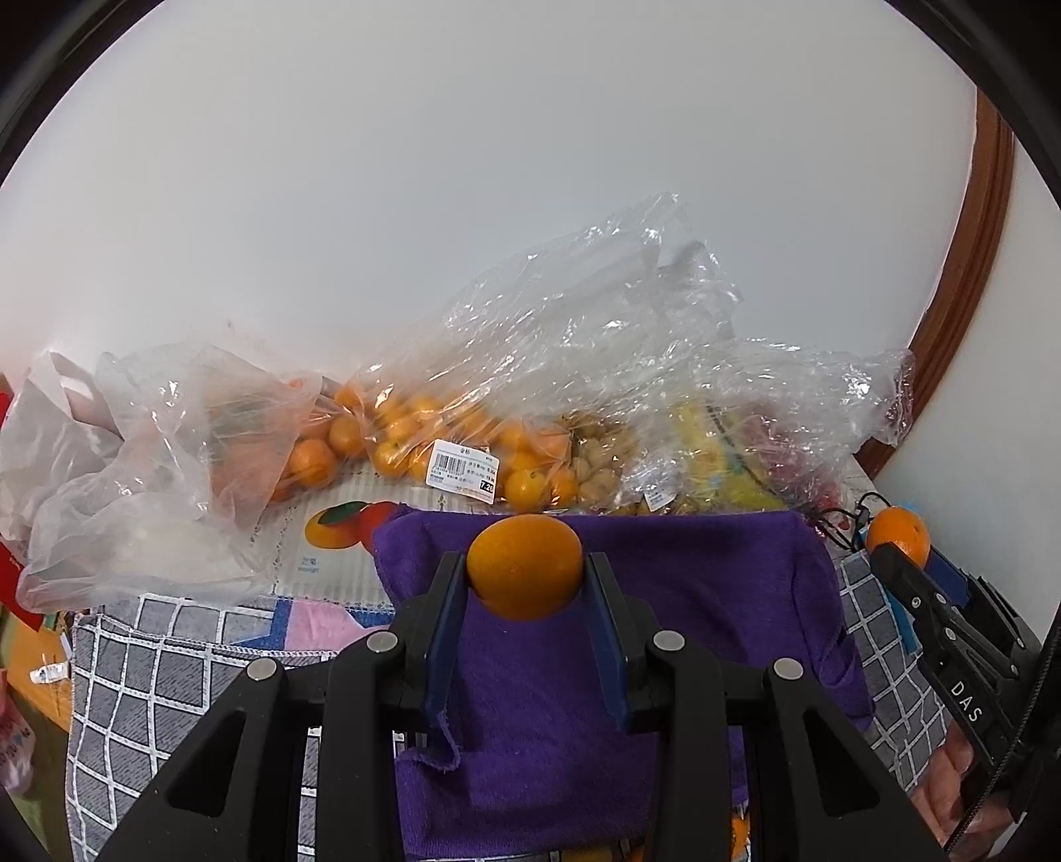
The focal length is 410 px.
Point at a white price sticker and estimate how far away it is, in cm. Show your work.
Pixel: (463, 469)
Edge pixels: (427, 463), (497, 479)
Apparent size = √((497 − 427)² + (479 − 463)²) = 72 px
Real size ≈ 5.5 cm
Depth = focal length × real size ÷ apparent size = 410 × 5.5 ÷ 72 = 31.3 cm
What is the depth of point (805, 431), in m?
0.286
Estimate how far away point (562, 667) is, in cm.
23.3
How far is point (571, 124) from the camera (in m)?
0.220
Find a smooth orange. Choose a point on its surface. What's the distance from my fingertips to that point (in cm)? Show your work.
Where the fingertips would meet: at (522, 567), depth ≈ 13.1 cm
Smooth orange: at (524, 567), depth ≈ 10.4 cm
Forward = object depth − fingertip depth = 10.4 − 13.1 = -2.7 cm
Right of the fingertips ≈ 0.1 cm
Down from the fingertips ≈ -0.7 cm
Distance = √(forward² + right² + down²) = √((-2.7)² + 0.1² + (-0.7)²) = 2.8 cm
